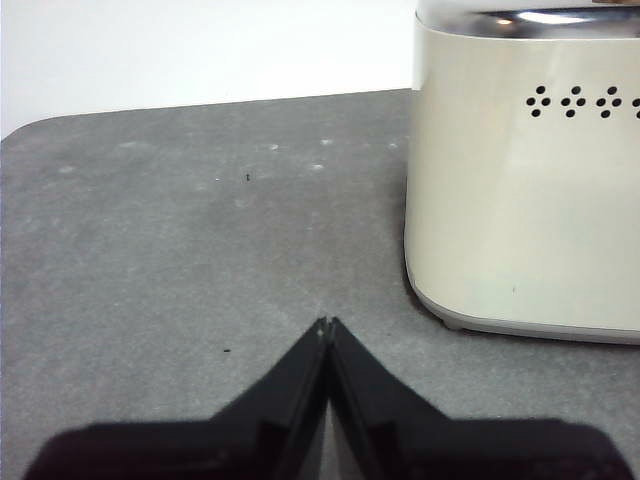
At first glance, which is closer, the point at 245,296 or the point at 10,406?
the point at 10,406

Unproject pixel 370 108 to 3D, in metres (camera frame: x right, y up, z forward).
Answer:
(0.061, 0.187, 0.643)

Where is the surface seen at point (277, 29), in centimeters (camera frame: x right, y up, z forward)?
(-7.2, 30.5, 65.9)

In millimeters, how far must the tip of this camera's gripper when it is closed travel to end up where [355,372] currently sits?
37

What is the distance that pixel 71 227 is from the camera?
411 millimetres

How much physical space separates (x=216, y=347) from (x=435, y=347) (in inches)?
5.21

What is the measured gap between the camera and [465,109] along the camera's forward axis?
0.646 feet

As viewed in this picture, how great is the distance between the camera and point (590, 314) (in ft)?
0.781

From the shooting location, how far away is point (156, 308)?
312 millimetres

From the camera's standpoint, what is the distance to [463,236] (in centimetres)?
23.1

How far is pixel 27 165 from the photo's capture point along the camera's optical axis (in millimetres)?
539

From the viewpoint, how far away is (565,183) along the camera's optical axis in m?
0.199

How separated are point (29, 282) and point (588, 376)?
0.381 metres

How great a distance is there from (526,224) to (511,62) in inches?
2.96

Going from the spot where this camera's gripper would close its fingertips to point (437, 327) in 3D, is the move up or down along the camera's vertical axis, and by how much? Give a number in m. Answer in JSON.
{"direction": "down", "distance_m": 0.027}

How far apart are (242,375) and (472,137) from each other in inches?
6.95

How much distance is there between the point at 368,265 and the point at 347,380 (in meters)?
0.248

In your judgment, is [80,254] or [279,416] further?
[80,254]

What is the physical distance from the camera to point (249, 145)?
55.2 cm

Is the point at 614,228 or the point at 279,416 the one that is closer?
the point at 279,416

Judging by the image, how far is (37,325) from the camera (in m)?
0.304

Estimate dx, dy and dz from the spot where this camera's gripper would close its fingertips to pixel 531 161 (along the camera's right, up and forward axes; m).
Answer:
(0.088, 0.061, 0.064)

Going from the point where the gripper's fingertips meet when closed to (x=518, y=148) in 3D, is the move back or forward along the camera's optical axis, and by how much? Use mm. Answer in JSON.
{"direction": "forward", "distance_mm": 62}

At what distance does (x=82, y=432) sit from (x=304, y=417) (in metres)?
0.042

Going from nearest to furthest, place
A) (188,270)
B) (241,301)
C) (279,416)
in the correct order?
1. (279,416)
2. (241,301)
3. (188,270)

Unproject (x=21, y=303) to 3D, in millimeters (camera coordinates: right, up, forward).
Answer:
(-218, -45, 325)

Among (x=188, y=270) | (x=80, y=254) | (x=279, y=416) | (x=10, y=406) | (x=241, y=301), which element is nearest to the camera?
(x=279, y=416)
